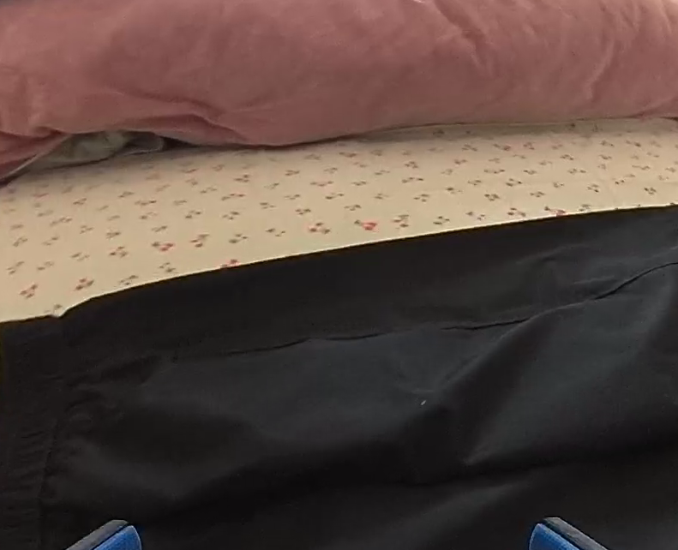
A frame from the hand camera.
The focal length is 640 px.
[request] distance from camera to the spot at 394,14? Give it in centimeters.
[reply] about 60.8cm
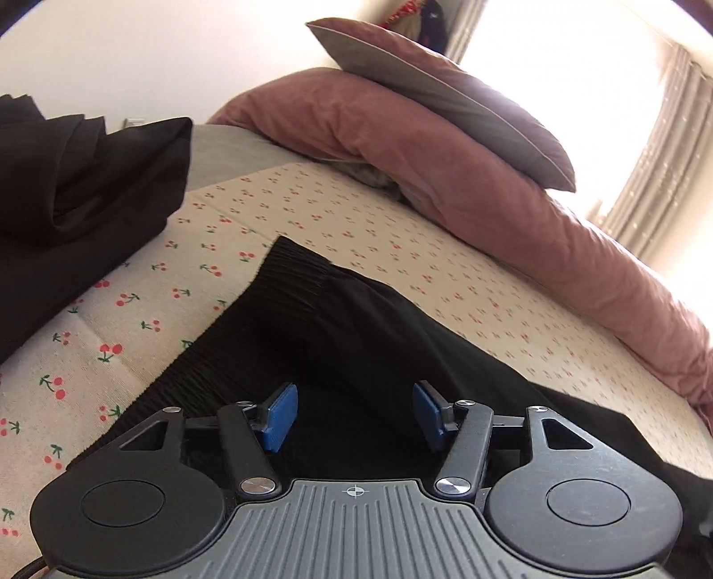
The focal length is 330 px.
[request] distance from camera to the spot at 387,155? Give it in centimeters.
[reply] about 55.3cm
